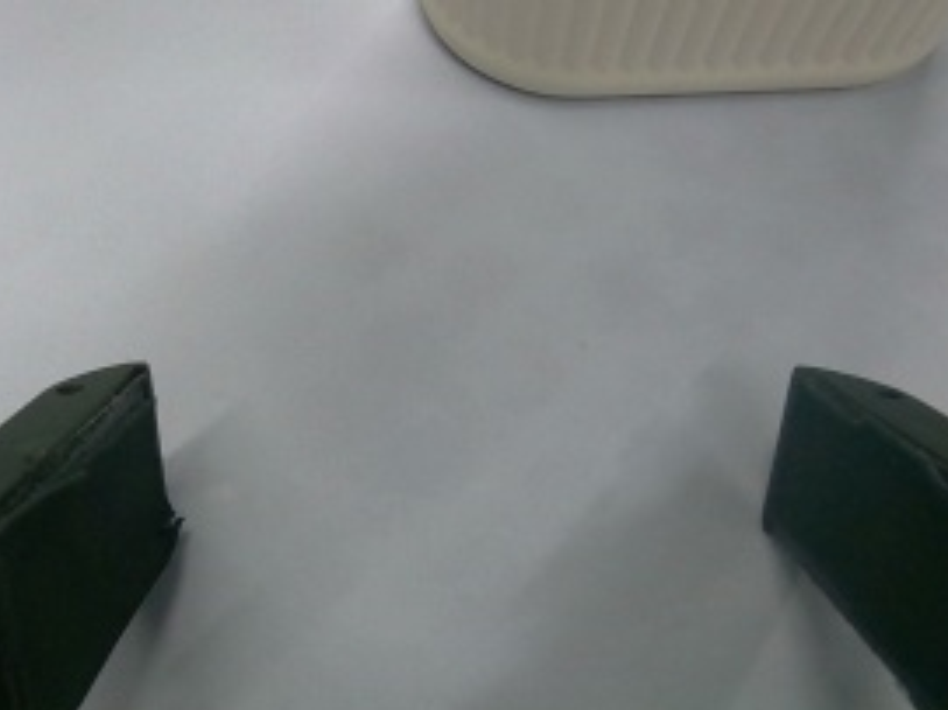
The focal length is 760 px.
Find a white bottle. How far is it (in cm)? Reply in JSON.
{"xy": [564, 47], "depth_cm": 13.4}
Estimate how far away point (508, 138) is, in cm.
13.2
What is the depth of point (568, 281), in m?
0.120
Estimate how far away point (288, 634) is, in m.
0.097
